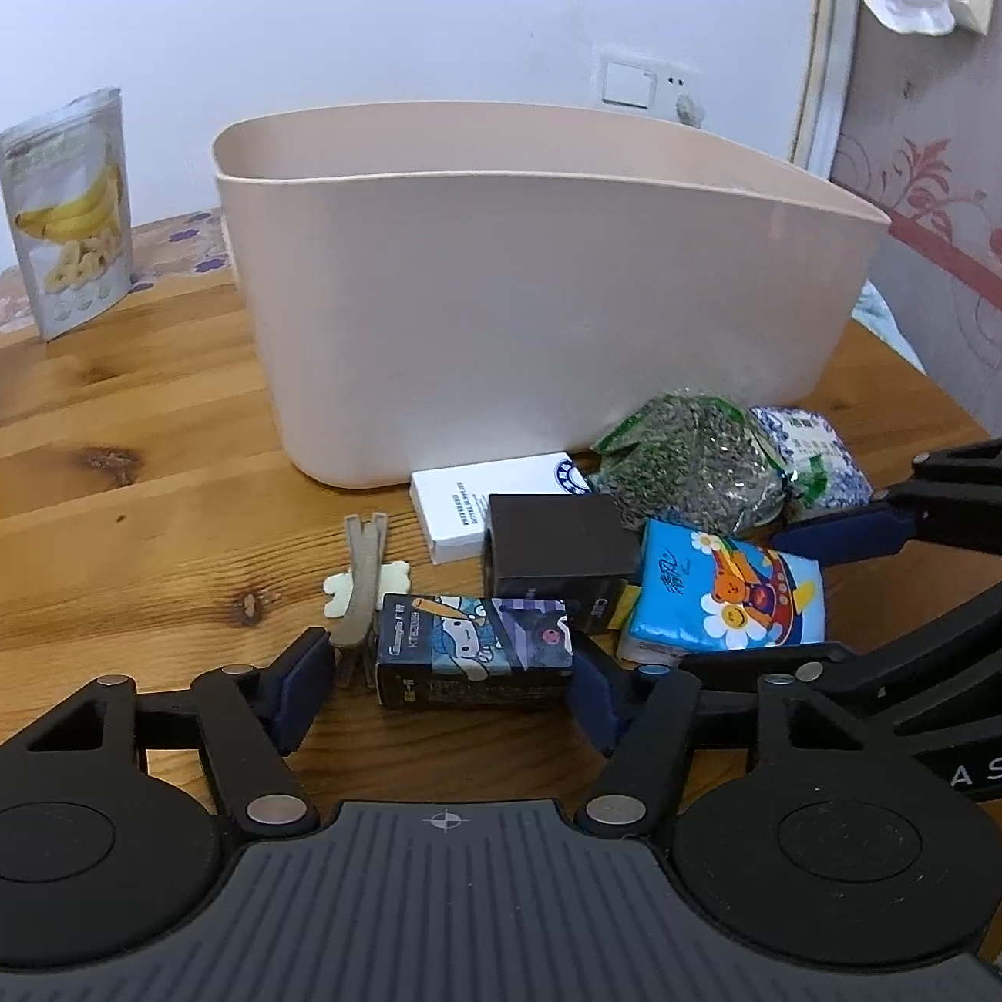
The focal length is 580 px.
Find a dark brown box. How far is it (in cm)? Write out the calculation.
Position in the image: (557, 544)
Edges: (484, 555), (637, 567)
Size in the image = √((637 - 484)² + (567 - 555)²) = 153 px
Physical size ≈ 4.3 cm
Distance from the camera = focal length × physical size / size in the image = 580 × 4.3 / 153 = 16.3 cm
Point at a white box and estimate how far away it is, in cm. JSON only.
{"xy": [452, 506], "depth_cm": 19.3}
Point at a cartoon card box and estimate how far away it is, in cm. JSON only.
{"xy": [476, 652], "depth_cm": 13.4}
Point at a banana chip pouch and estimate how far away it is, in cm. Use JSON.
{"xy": [72, 224], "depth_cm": 28.4}
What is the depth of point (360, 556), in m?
0.186
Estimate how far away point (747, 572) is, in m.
0.164
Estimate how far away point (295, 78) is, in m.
0.439
